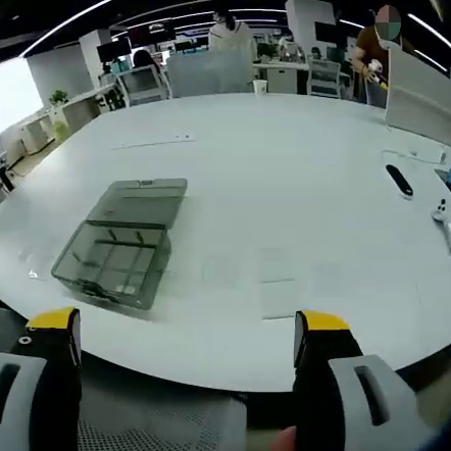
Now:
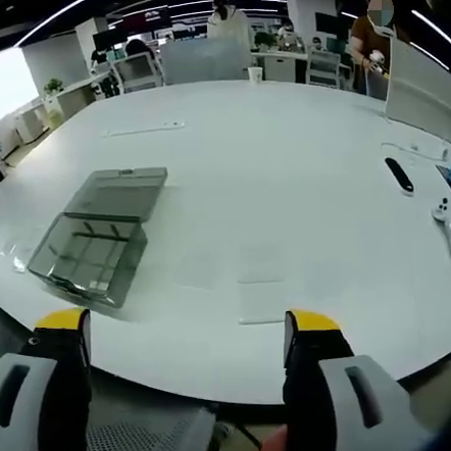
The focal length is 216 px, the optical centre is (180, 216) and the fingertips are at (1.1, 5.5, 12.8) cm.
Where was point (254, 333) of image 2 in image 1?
[274, 327]
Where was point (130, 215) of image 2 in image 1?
[154, 223]
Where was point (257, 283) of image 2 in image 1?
[274, 283]
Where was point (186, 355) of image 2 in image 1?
[213, 350]
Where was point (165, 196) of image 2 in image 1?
[186, 205]
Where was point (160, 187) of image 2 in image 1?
[181, 197]
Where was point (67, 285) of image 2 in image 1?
[97, 289]
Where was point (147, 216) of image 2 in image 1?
[171, 224]
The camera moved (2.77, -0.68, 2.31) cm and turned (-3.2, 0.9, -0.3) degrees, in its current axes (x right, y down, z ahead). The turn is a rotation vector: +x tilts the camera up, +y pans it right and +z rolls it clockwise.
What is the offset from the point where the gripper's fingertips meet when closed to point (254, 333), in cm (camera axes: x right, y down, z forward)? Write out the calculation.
Match in image 1: (274, 327)
Lens distortion: too large to triangulate
Depth by eye ~ 19.5 cm
Right of the camera ~ 7.8 cm
Down from the camera ~ 12.4 cm
From the fingertips = (right, down, depth) - fingertips = (7.8, 12.4, 19.5) - (1.1, 5.5, 12.8) = (6.7, 6.9, 6.7) cm
Would the fingertips close on that exact spot? no
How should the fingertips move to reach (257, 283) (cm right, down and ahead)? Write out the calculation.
Match in image 1: (274, 283)
Lens distortion: too large to triangulate
Depth by eye ~ 23.4 cm
Right of the camera ~ 9.0 cm
Down from the camera ~ 7.9 cm
From the fingertips = (right, down, depth) - fingertips = (9.0, 7.9, 23.4) - (1.1, 5.5, 12.8) = (7.9, 2.4, 10.6) cm
Would the fingertips close on that exact spot? no
